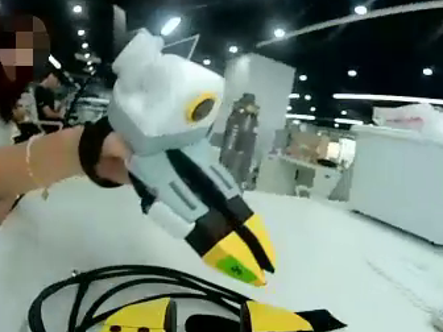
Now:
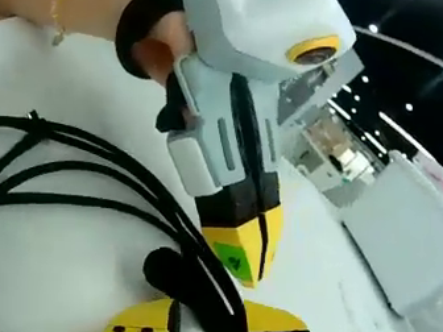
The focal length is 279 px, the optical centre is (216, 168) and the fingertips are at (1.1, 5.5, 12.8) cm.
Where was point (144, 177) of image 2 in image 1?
[163, 272]
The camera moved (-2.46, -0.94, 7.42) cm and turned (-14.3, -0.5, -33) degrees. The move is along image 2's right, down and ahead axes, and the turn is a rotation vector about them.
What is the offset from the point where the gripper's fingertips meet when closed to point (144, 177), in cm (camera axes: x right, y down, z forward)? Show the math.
In image 1: (163, 272)
Lens distortion: too large to triangulate
Estimated depth ≈ 16.8 cm
Right of the camera ≈ -4.5 cm
Down from the camera ≈ 0.6 cm
From the fingertips = (right, down, depth) - fingertips = (-4.5, 0.6, 16.8) - (1.1, 5.5, 12.8) = (-5.6, -4.9, 4.0) cm
Between the fingers? no
